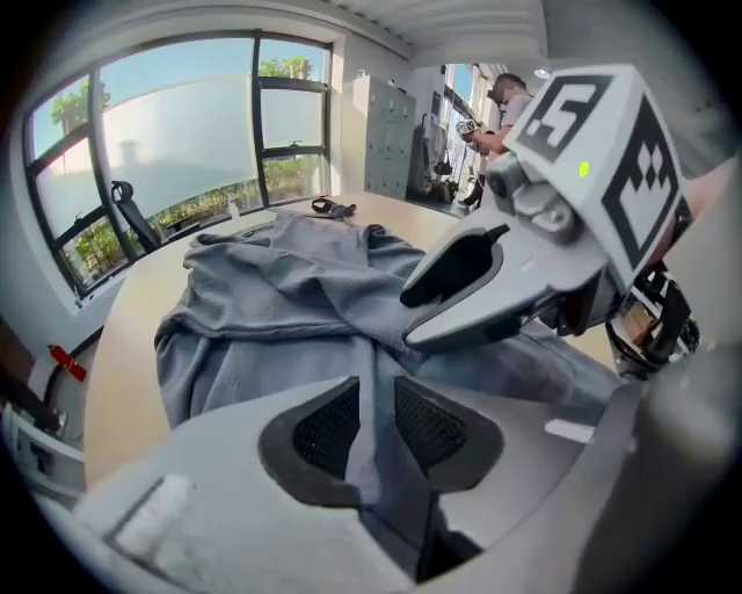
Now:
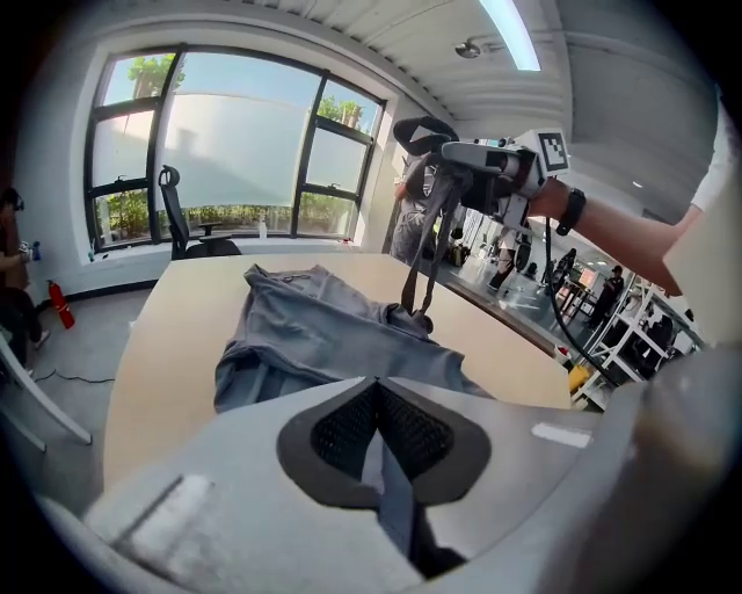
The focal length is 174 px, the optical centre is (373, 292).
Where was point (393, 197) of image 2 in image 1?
[363, 138]
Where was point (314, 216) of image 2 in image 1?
[286, 184]
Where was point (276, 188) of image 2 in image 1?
[236, 164]
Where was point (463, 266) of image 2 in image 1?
[453, 201]
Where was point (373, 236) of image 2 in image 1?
[350, 182]
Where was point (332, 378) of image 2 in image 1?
[293, 323]
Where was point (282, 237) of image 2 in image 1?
[255, 211]
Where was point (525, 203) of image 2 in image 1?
moved
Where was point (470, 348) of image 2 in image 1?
hidden
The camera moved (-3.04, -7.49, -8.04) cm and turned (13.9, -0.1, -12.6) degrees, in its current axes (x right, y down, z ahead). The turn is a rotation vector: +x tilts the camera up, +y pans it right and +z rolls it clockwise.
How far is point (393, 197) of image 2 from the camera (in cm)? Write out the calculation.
In image 1: (363, 138)
Lens distortion: too large to triangulate
Depth ≈ 190.1 cm
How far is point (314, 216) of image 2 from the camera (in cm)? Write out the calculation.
In image 1: (286, 184)
Lens distortion: too large to triangulate
Depth ≈ 219.3 cm
